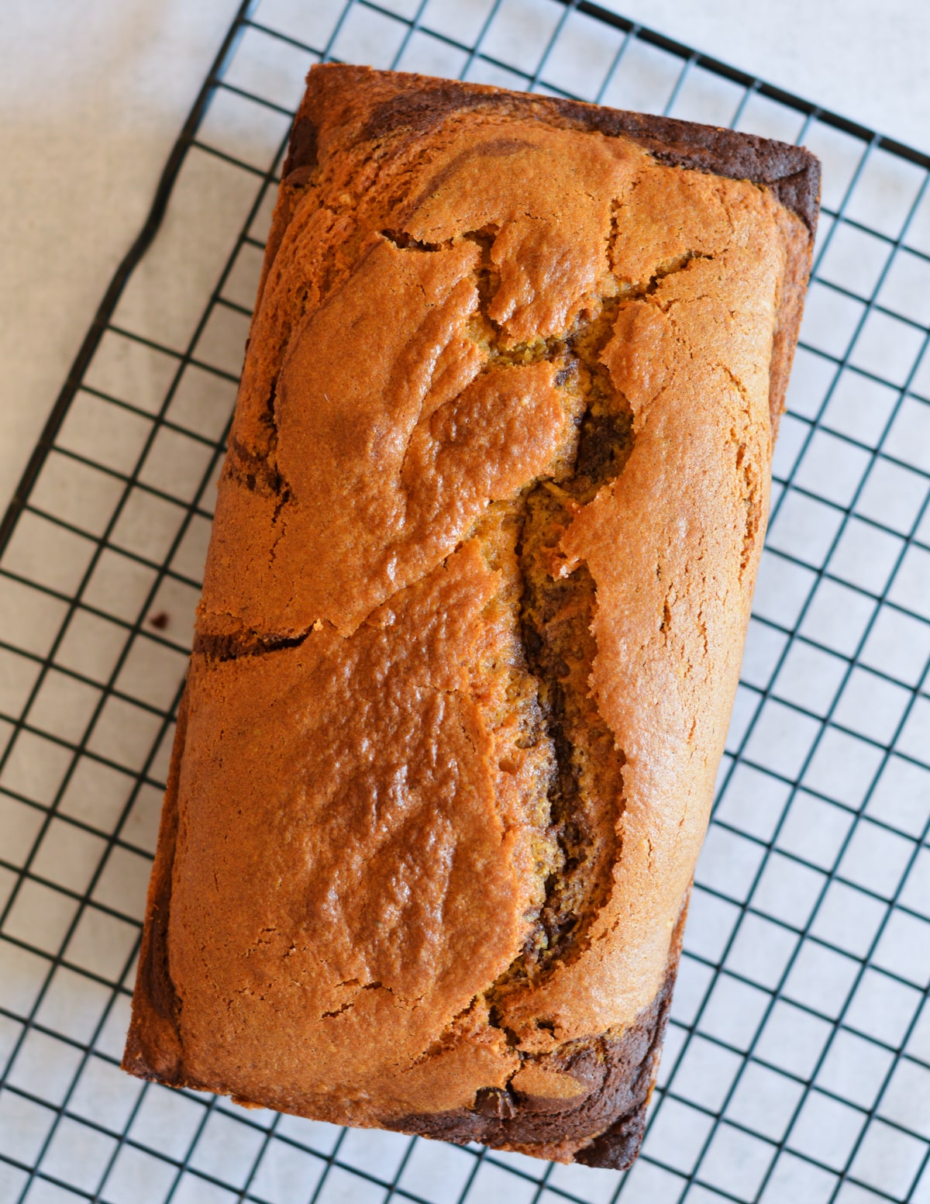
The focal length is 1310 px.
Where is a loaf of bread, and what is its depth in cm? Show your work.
Position in the image: (470, 614)
Edges: (377, 1120), (570, 108)
Size in the image = sqrt((570 - 377)^2 + (1120 - 108)^2) = 1030 px
Real size ≈ 22.0 cm
Depth = focal length * real size / size in the image = 1310 * 22.0 / 1030 = 28.0 cm
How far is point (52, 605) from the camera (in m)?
0.364
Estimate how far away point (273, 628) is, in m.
0.284
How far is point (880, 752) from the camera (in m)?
0.373
